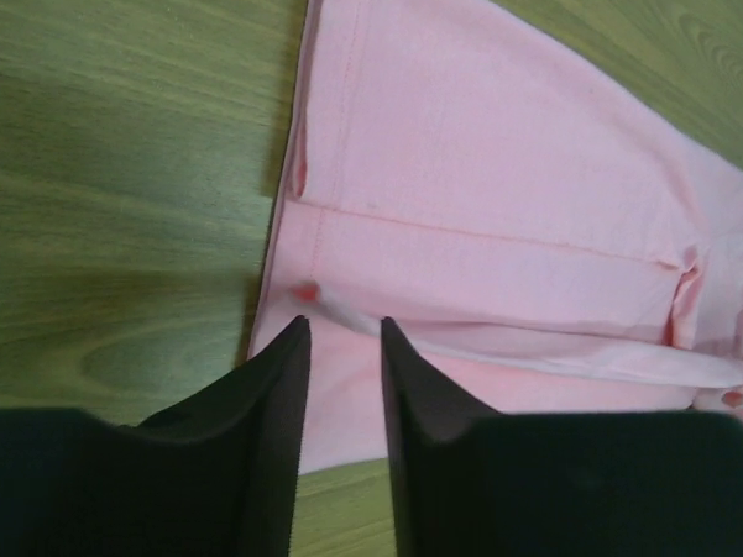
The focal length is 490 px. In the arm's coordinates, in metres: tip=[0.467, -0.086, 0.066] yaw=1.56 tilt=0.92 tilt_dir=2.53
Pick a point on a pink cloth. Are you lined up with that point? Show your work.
Pink cloth: pixel (481, 193)
Going straight down, the gripper lands at: (272, 291)
Error right in the image ≈ 0.118 m
Error up in the image ≈ 0.035 m
Image right, in the arm's axes = (cos(yaw), sin(yaw)) = (cos(1.56), sin(1.56)) = (0.011, 1.000)
Image up, in the arm's axes = (-sin(yaw), cos(yaw)) = (-1.000, 0.011)
Move = error right · image right + error up · image up = 0.118 · (0.011, 1.000) + 0.035 · (-1.000, 0.011) = (-0.034, 0.118) m
Target = tip + move = (0.467, -0.086) + (-0.034, 0.118) = (0.433, 0.032) m
Length of the move = √((-0.034)² + 0.118²) = 0.123 m
Lined up (within 0.02 m)? 0.123 ≥ 0.02, so no
